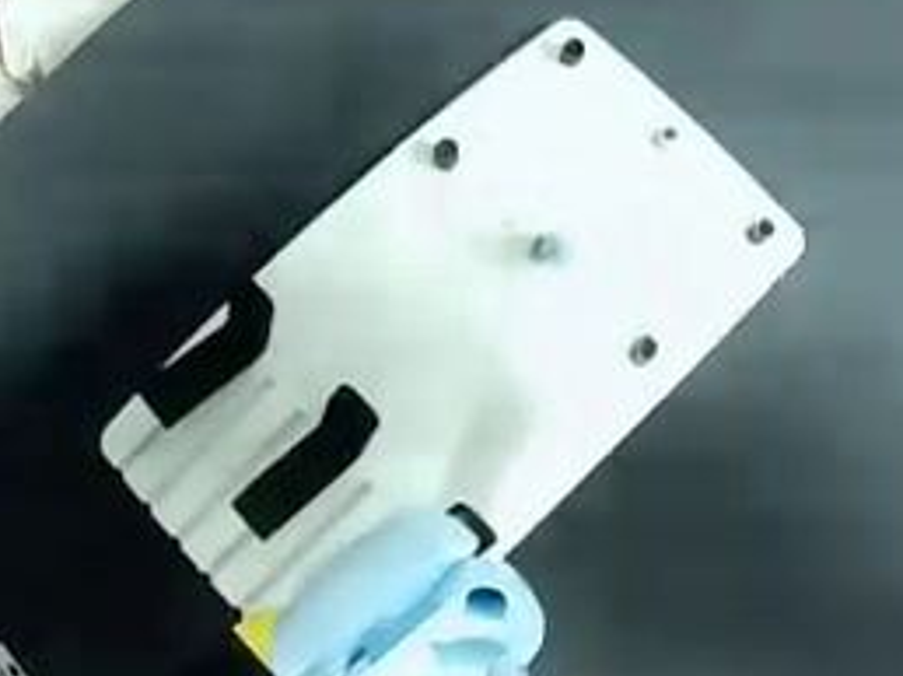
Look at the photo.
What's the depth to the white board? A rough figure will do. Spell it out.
Three hundred ten millimetres.
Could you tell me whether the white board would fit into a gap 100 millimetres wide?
No.
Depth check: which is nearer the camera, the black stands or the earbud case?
The earbud case.
